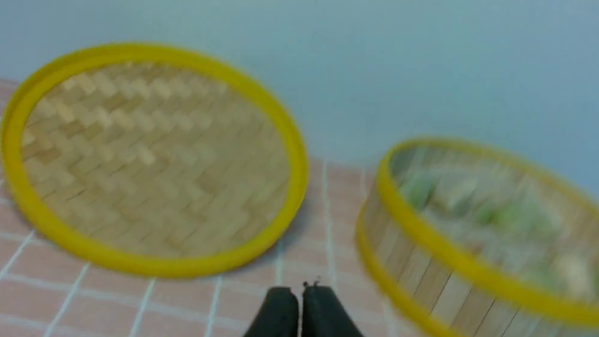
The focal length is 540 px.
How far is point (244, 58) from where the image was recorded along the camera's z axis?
0.58m

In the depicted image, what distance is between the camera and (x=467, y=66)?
1.933ft

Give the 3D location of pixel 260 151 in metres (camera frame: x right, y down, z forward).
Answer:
(-0.037, -0.016, 0.513)

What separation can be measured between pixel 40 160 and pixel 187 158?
0.12 meters

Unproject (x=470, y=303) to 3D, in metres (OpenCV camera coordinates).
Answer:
(0.128, 0.101, 0.407)

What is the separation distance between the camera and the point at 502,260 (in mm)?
494

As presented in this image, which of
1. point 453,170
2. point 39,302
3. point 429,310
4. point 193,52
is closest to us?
point 39,302

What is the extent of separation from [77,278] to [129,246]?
0.146 feet

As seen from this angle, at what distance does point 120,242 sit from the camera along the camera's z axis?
406 millimetres

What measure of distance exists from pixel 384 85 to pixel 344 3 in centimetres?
10.0

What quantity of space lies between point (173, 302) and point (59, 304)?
7.4cm

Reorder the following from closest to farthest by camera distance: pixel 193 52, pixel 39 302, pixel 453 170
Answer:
pixel 39 302
pixel 193 52
pixel 453 170

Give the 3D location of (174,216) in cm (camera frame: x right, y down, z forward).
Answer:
(-10.3, 3.9, 44.7)

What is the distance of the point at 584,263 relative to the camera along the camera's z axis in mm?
524

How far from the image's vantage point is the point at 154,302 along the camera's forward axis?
0.38 metres

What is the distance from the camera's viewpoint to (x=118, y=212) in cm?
43.0

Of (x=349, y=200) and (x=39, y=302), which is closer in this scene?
(x=39, y=302)

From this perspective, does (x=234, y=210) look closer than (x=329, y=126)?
Yes

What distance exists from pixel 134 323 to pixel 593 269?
418 millimetres

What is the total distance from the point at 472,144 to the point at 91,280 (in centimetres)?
44.4

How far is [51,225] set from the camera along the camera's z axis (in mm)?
392

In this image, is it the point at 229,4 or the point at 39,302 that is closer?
the point at 39,302

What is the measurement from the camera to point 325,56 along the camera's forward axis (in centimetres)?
58.5
